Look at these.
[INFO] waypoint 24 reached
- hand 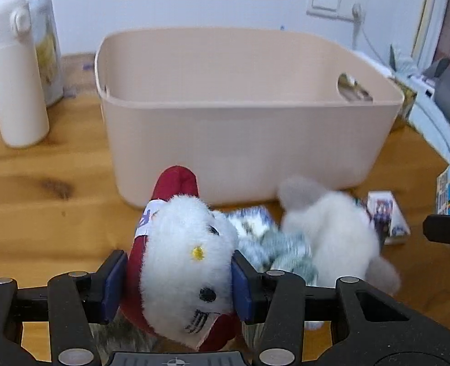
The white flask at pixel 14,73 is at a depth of 301mm.
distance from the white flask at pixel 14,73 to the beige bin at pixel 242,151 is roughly 256mm
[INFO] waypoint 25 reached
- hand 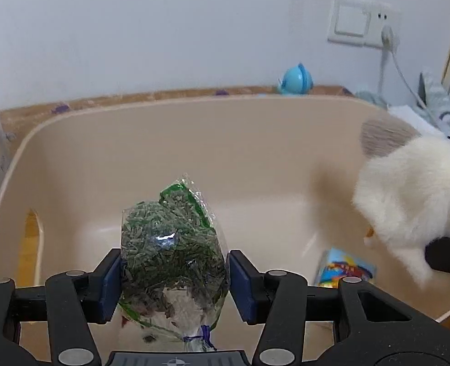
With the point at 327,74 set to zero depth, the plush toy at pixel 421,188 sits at -438mm.
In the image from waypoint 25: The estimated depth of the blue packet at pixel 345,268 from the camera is 262mm.
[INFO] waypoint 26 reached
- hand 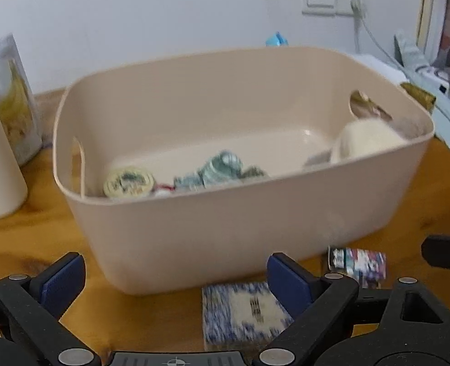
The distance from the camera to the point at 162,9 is 536mm.
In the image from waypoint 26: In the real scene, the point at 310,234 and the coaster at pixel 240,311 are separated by 76mm, point to point.
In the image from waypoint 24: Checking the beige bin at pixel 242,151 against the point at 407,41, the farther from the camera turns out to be the point at 407,41.
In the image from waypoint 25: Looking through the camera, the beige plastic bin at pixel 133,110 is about 240mm away.
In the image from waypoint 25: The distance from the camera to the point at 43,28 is 398mm.
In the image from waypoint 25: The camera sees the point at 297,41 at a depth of 539mm.
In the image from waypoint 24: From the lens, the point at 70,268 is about 254mm away.
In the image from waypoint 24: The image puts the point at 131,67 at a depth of 387mm.
